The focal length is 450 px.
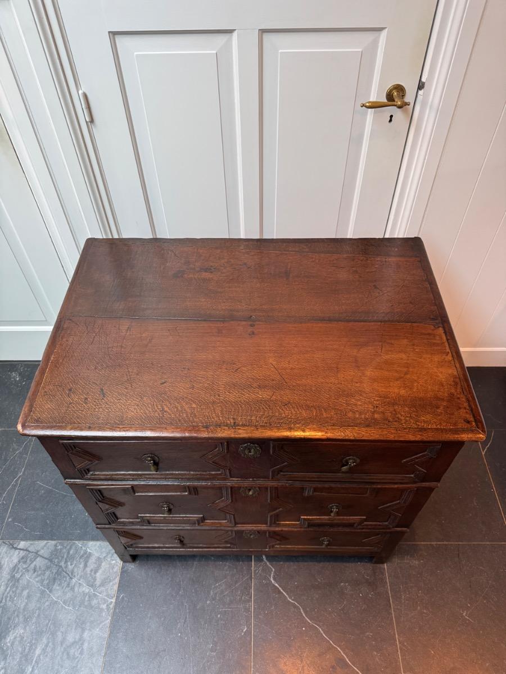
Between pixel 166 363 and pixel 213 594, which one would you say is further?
pixel 213 594

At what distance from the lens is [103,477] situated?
1113 millimetres

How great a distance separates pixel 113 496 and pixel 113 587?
18.2 inches

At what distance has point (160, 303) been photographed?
1.19 metres

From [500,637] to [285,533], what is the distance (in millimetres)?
709

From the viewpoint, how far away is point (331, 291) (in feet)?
3.97

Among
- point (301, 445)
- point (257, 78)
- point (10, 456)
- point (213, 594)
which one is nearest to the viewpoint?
point (301, 445)

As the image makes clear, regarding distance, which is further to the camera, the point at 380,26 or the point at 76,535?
the point at 76,535

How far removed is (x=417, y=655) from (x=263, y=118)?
63.3 inches

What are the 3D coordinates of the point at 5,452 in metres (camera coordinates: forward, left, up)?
(1.75, 0.96, -0.45)

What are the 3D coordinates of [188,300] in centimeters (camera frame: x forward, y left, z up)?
(120, 17, 10)

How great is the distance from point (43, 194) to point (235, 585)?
1392 mm

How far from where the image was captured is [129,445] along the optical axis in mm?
1013

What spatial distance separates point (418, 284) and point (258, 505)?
2.43 feet

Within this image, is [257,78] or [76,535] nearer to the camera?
[257,78]

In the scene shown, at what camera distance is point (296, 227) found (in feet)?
4.95

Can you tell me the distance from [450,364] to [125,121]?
1079mm

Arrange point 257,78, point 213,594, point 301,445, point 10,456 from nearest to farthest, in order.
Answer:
point 301,445 < point 257,78 < point 213,594 < point 10,456

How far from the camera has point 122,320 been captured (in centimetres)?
115

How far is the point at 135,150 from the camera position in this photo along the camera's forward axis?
52.2 inches

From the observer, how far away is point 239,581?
1.45 m

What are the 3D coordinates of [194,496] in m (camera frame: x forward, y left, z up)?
(1.19, 0.15, -0.42)

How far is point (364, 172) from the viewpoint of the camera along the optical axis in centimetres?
136
